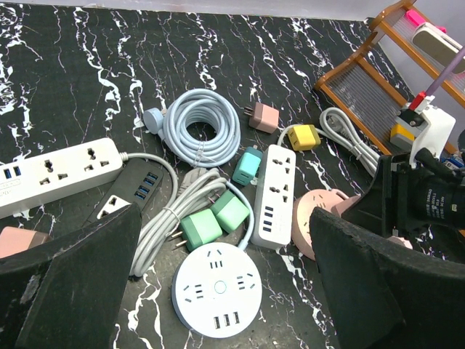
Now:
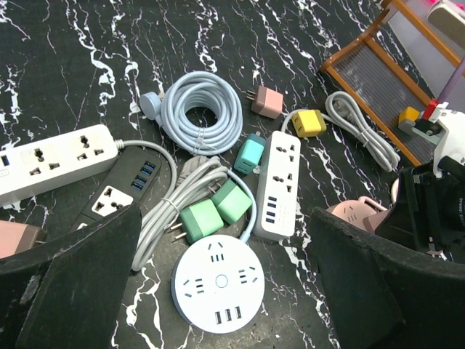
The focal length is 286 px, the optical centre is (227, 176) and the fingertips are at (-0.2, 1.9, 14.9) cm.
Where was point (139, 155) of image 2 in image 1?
[142, 167]
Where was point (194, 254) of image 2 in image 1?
[194, 261]
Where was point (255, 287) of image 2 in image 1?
[252, 293]
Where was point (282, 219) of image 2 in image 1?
[279, 228]
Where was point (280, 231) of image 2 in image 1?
[277, 239]
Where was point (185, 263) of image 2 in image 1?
[185, 270]
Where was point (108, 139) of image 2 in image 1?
[113, 152]
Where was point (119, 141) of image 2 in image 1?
[123, 153]
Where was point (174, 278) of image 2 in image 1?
[174, 284]
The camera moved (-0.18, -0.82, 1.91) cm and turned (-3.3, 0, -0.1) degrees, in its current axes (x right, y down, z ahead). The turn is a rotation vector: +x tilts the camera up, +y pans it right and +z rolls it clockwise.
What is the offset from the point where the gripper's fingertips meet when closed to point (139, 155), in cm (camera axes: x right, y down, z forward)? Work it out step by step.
In image 1: (142, 167)
Lens distortion: small
Without the rotation = (142, 167) rotated by (3.3, 0, 0.1) degrees = (142, 150)
Parallax in y = 150 - 155 = -5 px, too small to triangulate
Depth by eye ~ 35.0 cm
Right of the camera = (x - centre x) * depth / focal length = (139 - 227) * 35.0 / 286 = -10.8 cm
Down from the camera = (y - centre y) * depth / focal length = (155 - 176) * 35.0 / 286 = -2.6 cm
Offset = (right, down, depth) - fingertips = (-10.8, -2.6, 35.0) - (-0.2, 1.9, 14.9) = (-10.6, -4.5, 20.1) cm
If I closed now, would that point be between the fingertips? no
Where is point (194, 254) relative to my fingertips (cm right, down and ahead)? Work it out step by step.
In image 1: (194, 261)
Lens distortion: small
Without the rotation = (194, 261) rotated by (3.3, 0, 0.1) degrees = (194, 243)
Parallax in y = 243 - 254 = -11 px
Pixels from centre = 243 - 176 = 67 px
Depth = (focal length * move down - pixels from centre * move ahead) / parallax = (286 * (-0.82) - 67 * 1.91) / (-11) = (-234.52 - 127.97) / (-11) = -362.49 / (-11) = 33.0 cm
Right of the camera = (x - centre x) * depth / focal length = (194 - 227) * 33.0 / 286 = -3.8 cm
Down from the camera = (y - centre y) * depth / focal length = (254 - 176) * 33.0 / 286 = 9.0 cm
Offset = (right, down, depth) - fingertips = (-3.8, 9.0, 33.0) - (-0.2, 1.9, 14.9) = (-3.6, 7.1, 18.1) cm
If I closed now, would that point be between the fingertips? no
